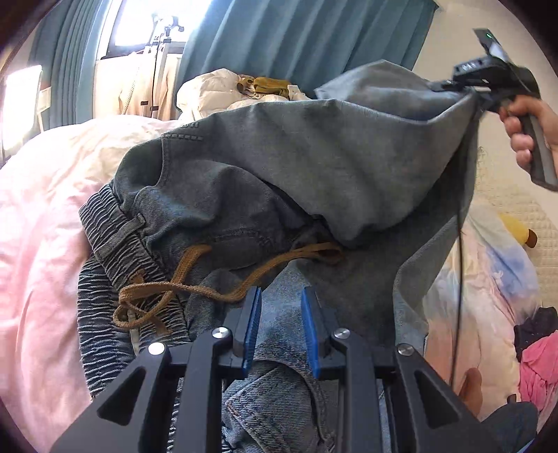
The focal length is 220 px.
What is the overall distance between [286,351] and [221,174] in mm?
162

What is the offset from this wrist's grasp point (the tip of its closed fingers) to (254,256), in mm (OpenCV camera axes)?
(-24, -16, 84)

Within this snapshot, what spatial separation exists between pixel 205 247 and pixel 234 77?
4.001ft

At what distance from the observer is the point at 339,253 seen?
9.16 inches

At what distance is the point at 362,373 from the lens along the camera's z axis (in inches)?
2.17

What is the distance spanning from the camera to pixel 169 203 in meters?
0.179

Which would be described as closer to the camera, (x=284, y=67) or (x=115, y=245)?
(x=115, y=245)

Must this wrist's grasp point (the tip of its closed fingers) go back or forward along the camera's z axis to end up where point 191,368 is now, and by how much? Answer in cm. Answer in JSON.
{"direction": "back", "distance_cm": 7.5}

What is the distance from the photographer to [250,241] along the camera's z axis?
21.2 cm

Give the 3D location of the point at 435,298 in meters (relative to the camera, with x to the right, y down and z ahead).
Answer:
(0.300, 0.116, 0.318)

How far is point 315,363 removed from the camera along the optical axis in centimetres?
6.7

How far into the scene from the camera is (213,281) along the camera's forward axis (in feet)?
0.555

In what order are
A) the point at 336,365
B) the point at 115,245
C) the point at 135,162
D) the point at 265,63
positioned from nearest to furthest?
the point at 336,365
the point at 115,245
the point at 135,162
the point at 265,63

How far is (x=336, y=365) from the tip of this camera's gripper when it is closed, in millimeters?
70

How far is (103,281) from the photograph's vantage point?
126 millimetres

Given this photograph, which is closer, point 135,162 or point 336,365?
point 336,365

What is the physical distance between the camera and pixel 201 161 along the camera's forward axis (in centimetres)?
20.3

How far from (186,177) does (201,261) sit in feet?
0.283

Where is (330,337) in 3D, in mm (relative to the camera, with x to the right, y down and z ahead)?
(20, 39, 76)

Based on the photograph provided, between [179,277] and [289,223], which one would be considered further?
[289,223]

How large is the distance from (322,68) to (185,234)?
1595 millimetres

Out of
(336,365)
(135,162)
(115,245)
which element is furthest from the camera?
(135,162)

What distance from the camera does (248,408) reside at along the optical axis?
84 millimetres

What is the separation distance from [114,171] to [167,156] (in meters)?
0.145

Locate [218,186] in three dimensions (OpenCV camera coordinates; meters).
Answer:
(-0.057, -0.049, 0.194)

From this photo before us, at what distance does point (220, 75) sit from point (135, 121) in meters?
0.945

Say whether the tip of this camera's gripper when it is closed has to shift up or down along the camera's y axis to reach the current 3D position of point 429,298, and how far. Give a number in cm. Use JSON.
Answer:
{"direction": "down", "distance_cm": 7.5}
